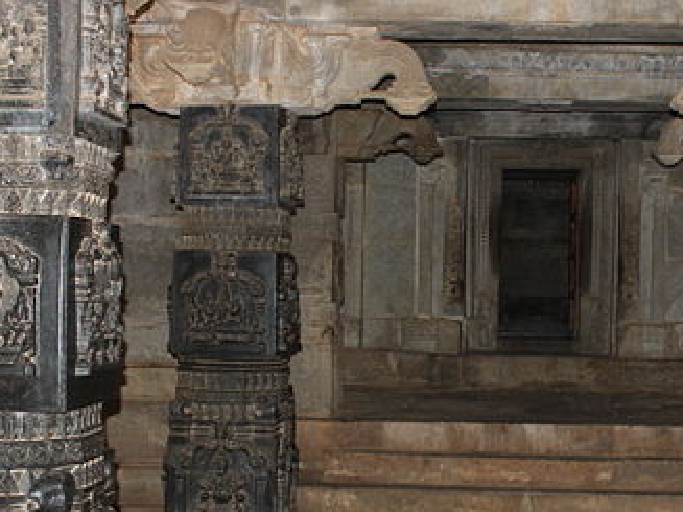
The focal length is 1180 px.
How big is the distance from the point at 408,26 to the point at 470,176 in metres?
7.16

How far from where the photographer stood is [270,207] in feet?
20.9

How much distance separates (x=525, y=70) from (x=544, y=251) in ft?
24.0

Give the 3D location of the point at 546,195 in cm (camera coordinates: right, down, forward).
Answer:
(260, -77, 1484)

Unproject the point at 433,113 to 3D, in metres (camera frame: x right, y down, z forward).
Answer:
(0.88, -1.34, 11.30)

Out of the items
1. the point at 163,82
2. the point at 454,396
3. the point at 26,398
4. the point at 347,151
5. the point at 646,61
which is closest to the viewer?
the point at 26,398

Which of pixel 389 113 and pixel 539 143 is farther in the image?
pixel 539 143

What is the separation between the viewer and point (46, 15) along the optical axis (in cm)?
341

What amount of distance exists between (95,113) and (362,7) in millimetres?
2656

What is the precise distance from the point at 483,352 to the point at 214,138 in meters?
7.12

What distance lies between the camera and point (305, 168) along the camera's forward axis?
891 cm

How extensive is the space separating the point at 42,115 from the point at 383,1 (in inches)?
110

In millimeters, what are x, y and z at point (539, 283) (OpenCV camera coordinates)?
(2544, 342, 14953)

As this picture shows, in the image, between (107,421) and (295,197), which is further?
(107,421)

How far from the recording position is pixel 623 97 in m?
7.67

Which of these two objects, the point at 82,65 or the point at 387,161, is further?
the point at 387,161

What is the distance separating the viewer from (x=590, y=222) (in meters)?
13.0

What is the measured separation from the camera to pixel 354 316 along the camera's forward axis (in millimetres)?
13130

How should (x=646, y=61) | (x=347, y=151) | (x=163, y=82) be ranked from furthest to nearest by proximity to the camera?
(x=347, y=151)
(x=646, y=61)
(x=163, y=82)

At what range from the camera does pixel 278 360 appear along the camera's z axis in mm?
6456

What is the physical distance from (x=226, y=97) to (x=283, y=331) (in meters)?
1.26

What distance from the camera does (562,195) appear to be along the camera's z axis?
14829 mm

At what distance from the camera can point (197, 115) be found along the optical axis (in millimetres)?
6433
